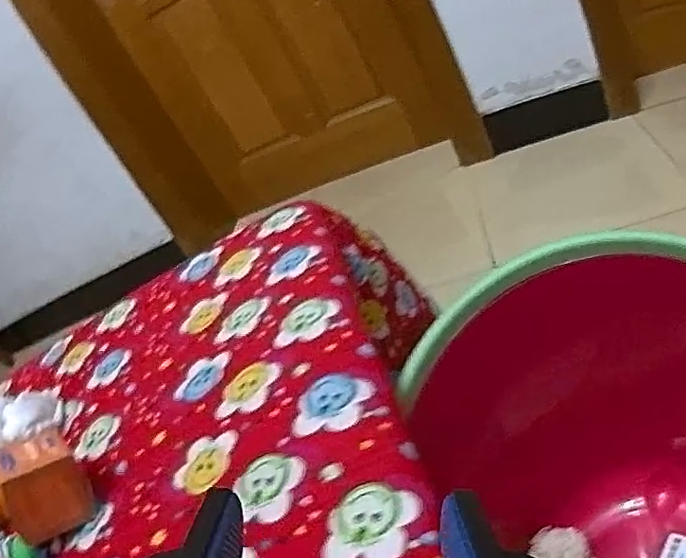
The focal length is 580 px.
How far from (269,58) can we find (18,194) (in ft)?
3.00

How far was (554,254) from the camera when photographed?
0.33 meters

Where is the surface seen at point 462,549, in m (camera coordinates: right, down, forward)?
(0.021, 0.047, 0.094)

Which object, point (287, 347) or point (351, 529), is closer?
point (351, 529)

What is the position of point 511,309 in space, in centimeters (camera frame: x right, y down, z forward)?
(10.1, 1.7, 34.0)

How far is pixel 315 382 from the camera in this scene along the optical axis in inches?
11.43

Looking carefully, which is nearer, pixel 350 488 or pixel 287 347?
pixel 350 488

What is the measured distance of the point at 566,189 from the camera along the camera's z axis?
4.311 ft

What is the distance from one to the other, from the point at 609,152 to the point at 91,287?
1.69 metres

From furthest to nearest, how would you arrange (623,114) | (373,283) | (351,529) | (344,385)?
(623,114) → (373,283) → (344,385) → (351,529)

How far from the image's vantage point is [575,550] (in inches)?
14.98

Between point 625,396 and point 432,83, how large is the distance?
48.59 inches

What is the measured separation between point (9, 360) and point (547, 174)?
2036mm

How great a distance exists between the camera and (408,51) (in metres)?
1.58

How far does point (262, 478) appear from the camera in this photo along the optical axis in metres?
0.25

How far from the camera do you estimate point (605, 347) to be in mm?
350

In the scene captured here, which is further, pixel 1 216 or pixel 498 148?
pixel 1 216

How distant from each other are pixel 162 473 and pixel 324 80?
1542 mm

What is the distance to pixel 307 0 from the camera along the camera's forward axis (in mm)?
1525

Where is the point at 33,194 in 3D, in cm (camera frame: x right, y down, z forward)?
(-99.8, -29.9, 170.0)

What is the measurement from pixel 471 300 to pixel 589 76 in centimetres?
134.0

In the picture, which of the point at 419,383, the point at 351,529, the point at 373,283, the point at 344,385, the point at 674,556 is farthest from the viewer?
the point at 373,283

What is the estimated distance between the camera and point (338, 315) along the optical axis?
33.0 centimetres
